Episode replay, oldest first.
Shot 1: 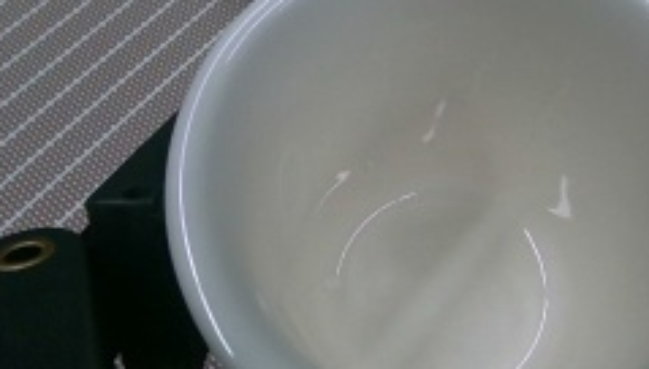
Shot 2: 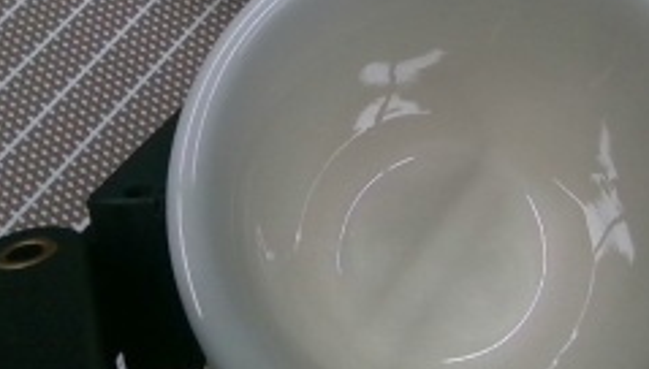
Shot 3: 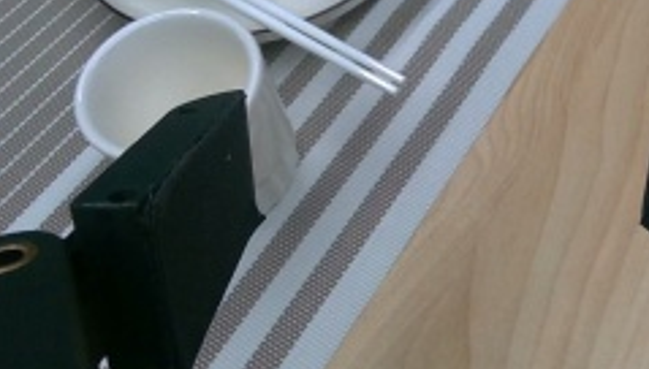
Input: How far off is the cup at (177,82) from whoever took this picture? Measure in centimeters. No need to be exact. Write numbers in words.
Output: Twenty-four centimetres
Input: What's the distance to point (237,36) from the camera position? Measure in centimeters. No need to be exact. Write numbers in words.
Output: Twenty-one centimetres
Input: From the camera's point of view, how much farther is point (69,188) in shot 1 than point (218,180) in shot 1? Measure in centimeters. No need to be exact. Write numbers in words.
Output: Thirteen centimetres
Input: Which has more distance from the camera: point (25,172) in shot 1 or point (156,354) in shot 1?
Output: Point (25,172) in shot 1
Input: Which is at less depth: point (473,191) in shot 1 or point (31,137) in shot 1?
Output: Point (473,191) in shot 1
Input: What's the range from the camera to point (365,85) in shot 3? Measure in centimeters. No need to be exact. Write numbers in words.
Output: Twenty-seven centimetres
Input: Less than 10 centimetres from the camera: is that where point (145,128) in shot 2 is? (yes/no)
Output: No
